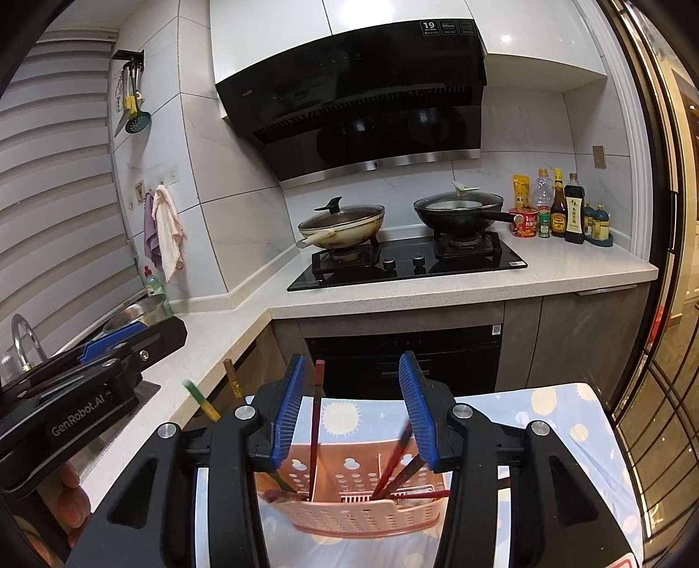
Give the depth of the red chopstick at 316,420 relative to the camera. It's 0.225 m away.
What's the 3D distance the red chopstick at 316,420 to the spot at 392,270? Around 0.659 m.
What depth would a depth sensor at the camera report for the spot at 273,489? 0.232 m from the camera.
